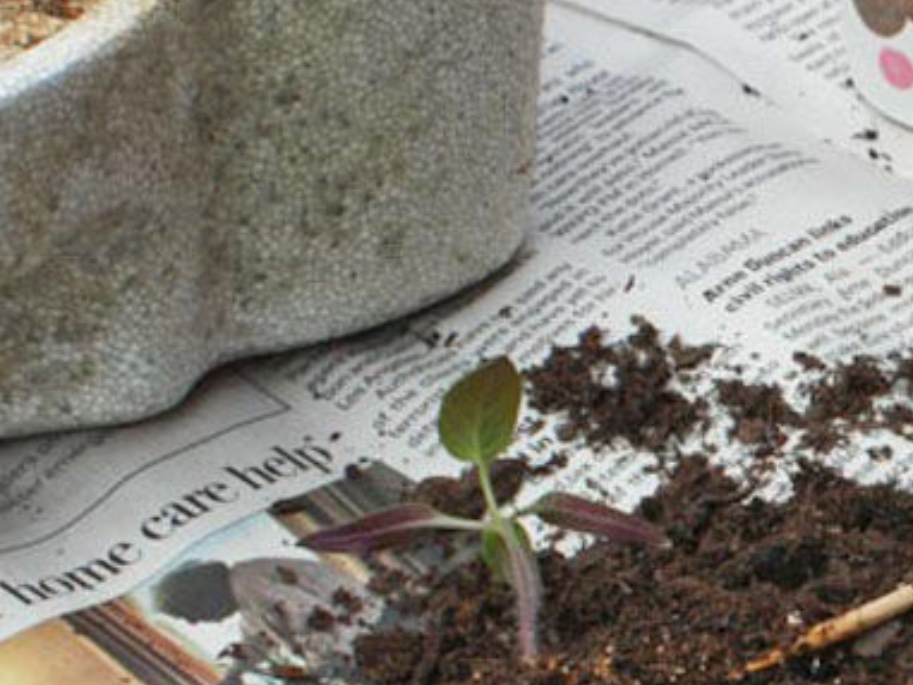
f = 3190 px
Query: Could you tell me the width of the young green seedling located at column 499, row 525 (metres)? Number only.
Result: 0.050
Query: Range to the wooden stick (metres)? Number only.
Result: 0.466
